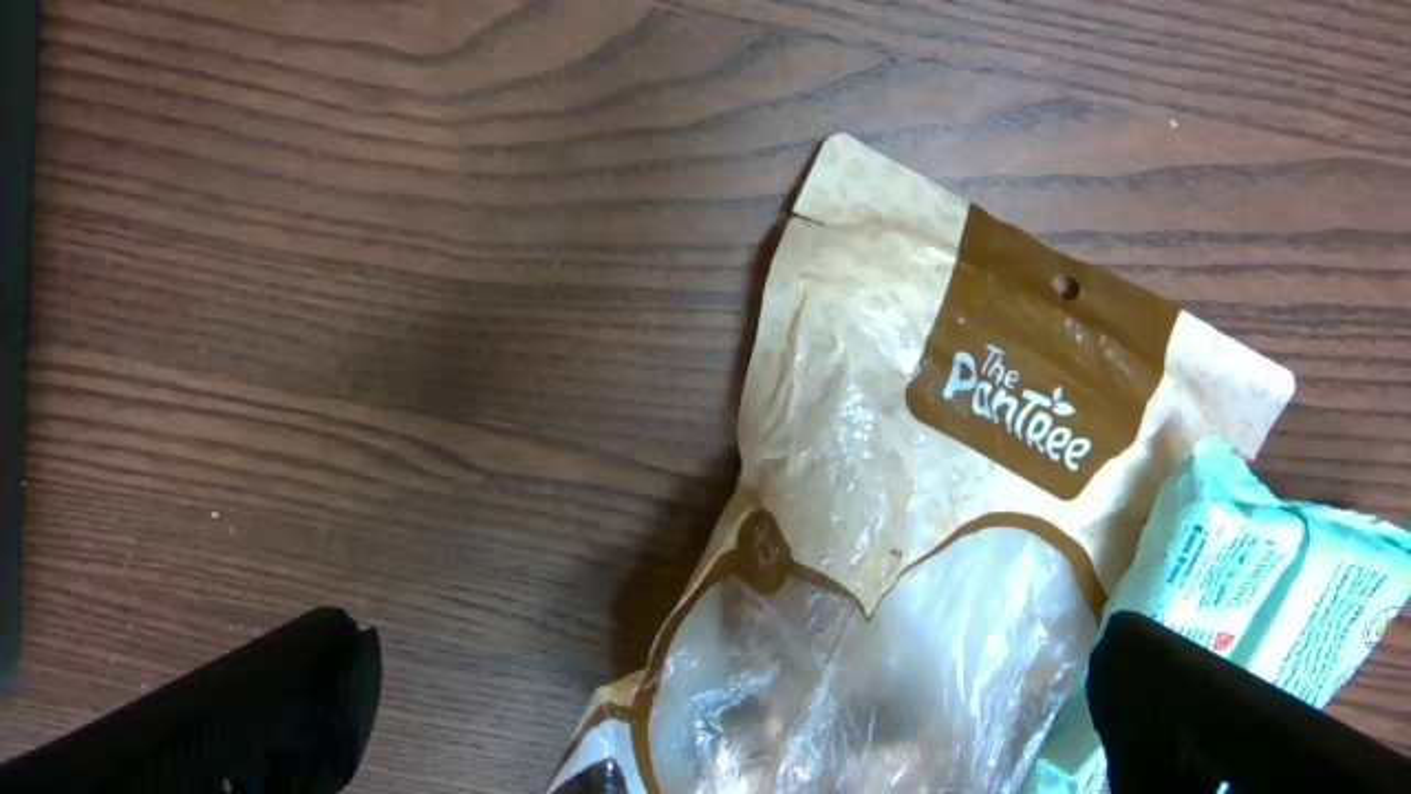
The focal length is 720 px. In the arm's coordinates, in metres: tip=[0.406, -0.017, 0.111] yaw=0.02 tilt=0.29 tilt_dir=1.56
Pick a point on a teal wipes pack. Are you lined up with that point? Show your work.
Teal wipes pack: at (1266, 574)
Going straight down, the gripper lands at: (701, 448)
Offset right in the image ≈ 0.144 m
Offset up in the image ≈ -0.023 m
Image right, in the arm's axes = (cos(yaw), sin(yaw)) = (cos(0.02), sin(0.02)) = (1.000, 0.020)
Image up, in the arm's axes = (-sin(yaw), cos(yaw)) = (-0.020, 1.000)
Move = offset right × image right + offset up × image up = 0.144 × (1.000, 0.020) + (-0.023) × (-0.020, 1.000) = (0.144, -0.020) m
Goal = tip + move = (0.406, -0.017) + (0.144, -0.020) = (0.550, -0.037) m
Distance to move = √(0.144² + (-0.020)²) = 0.145 m
Lined up (within 0.02 m)? 0.145 ≥ 0.02, so no
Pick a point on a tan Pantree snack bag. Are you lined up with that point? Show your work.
Tan Pantree snack bag: at (986, 393)
Going straight down, the gripper lands at: (701, 448)
Offset right in the image ≈ 0.072 m
Offset up in the image ≈ 0.022 m
Image right, in the arm's axes = (cos(yaw), sin(yaw)) = (cos(0.02), sin(0.02)) = (1.000, 0.020)
Image up, in the arm's axes = (-sin(yaw), cos(yaw)) = (-0.020, 1.000)
Move = offset right × image right + offset up × image up = 0.072 × (1.000, 0.020) + 0.022 × (-0.020, 1.000) = (0.072, 0.023) m
Goal = tip + move = (0.406, -0.017) + (0.072, 0.023) = (0.478, 0.006) m
Distance to move = √(0.072² + 0.023²) = 0.076 m
Lined up (within 0.02 m)? 0.076 ≥ 0.02, so no
